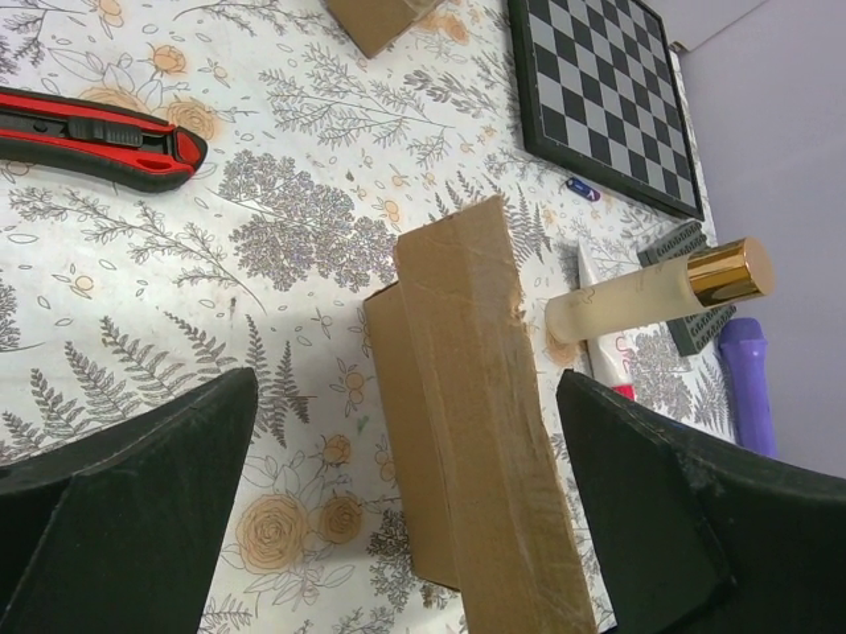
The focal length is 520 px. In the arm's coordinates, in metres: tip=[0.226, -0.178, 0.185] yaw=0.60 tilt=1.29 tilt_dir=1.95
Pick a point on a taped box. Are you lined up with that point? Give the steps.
Taped box: at (492, 538)
Spot straight below the gripper: (218, 436)
Offset right in the image ≈ 0.059 m
Offset up in the image ≈ -0.044 m
Image right, in the arm's axes = (cos(yaw), sin(yaw)) = (cos(0.60), sin(0.60)) = (0.825, 0.565)
Image up, in the arm's axes = (-sin(yaw), cos(yaw)) = (-0.565, 0.825)
Move = offset right × image right + offset up × image up = 0.059 × (0.825, 0.565) + (-0.044) × (-0.565, 0.825) = (0.074, -0.003) m
Goal = tip + move = (0.226, -0.178) + (0.074, -0.003) = (0.300, -0.181) m
Distance to move = √(0.074² + (-0.003)²) = 0.074 m
Lined up (within 0.02 m)? 0.074 ≥ 0.02, so no
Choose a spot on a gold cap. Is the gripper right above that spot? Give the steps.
Gold cap: at (727, 274)
Spot straight below the gripper: (218, 436)
Offset right in the image ≈ 0.258 m
Offset up in the image ≈ 0.108 m
Image right, in the arm's axes = (cos(yaw), sin(yaw)) = (cos(0.60), sin(0.60)) = (0.825, 0.565)
Image up, in the arm's axes = (-sin(yaw), cos(yaw)) = (-0.565, 0.825)
Move = offset right × image right + offset up × image up = 0.258 × (0.825, 0.565) + 0.108 × (-0.565, 0.825) = (0.152, 0.235) m
Goal = tip + move = (0.226, -0.178) + (0.152, 0.235) = (0.378, 0.057) m
Distance to move = √(0.152² + 0.235²) = 0.280 m
Lined up (within 0.02 m)? 0.280 ≥ 0.02, so no
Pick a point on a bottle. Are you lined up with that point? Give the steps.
Bottle: at (689, 284)
Spot straight below the gripper: (218, 436)
Offset right in the image ≈ 0.259 m
Offset up in the image ≈ 0.109 m
Image right, in the arm's axes = (cos(yaw), sin(yaw)) = (cos(0.60), sin(0.60)) = (0.825, 0.565)
Image up, in the arm's axes = (-sin(yaw), cos(yaw)) = (-0.565, 0.825)
Move = offset right × image right + offset up × image up = 0.259 × (0.825, 0.565) + 0.109 × (-0.565, 0.825) = (0.152, 0.236) m
Goal = tip + move = (0.226, -0.178) + (0.152, 0.236) = (0.378, 0.058) m
Distance to move = √(0.152² + 0.236²) = 0.281 m
Lined up (within 0.02 m)? 0.281 ≥ 0.02, so no
